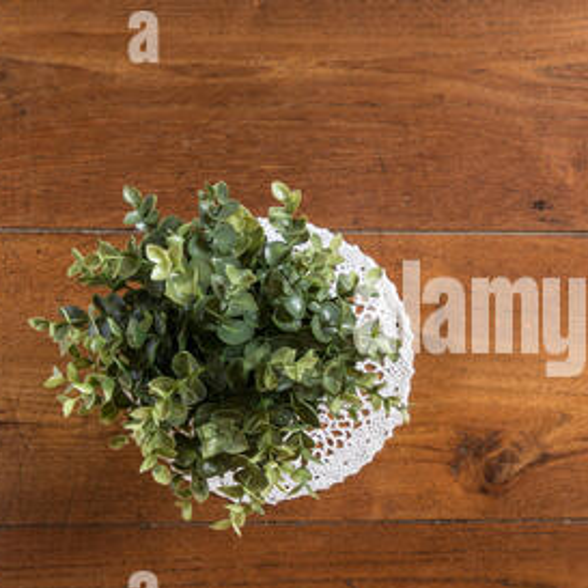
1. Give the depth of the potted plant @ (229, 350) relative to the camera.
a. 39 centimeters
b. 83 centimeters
b. 83 centimeters
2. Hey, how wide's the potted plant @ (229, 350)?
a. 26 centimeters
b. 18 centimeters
a. 26 centimeters
